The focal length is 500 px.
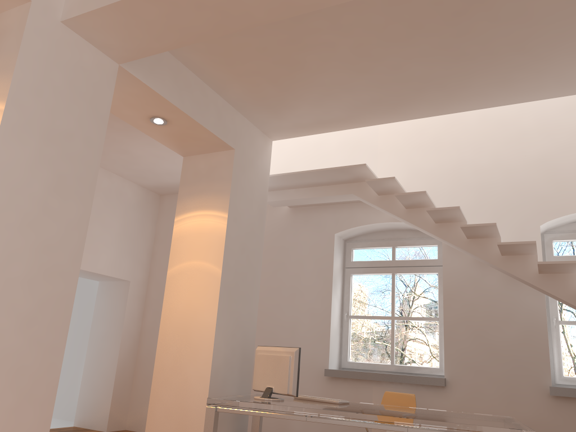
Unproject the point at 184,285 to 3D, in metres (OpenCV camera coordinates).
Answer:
(-0.97, 0.65, 4.66)

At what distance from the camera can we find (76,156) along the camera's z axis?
316 cm

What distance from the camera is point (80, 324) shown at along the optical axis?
306 inches

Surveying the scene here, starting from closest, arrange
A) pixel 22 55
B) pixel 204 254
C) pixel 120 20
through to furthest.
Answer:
pixel 22 55
pixel 120 20
pixel 204 254

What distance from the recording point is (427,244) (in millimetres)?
6007

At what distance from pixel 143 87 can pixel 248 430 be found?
13.9ft

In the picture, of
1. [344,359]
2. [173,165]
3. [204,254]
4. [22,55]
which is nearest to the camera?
[22,55]

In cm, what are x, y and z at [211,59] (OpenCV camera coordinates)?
(-63, -129, 410)

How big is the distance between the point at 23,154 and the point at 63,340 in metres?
1.12

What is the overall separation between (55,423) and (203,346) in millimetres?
5616

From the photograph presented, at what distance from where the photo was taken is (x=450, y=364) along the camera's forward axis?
5210 mm

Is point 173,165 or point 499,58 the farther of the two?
point 173,165

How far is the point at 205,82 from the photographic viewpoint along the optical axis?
14.6 feet

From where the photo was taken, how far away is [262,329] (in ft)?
20.7

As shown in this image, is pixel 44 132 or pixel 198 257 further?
pixel 198 257

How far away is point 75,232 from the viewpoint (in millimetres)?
3119

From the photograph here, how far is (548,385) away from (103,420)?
17.7 feet

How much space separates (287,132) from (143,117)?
1601mm

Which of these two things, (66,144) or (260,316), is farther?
(260,316)

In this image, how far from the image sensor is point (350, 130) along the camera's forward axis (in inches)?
258

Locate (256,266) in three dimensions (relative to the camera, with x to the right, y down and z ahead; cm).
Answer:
(-32, 51, 506)

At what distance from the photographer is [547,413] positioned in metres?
4.71

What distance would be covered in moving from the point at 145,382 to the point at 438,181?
4.73m
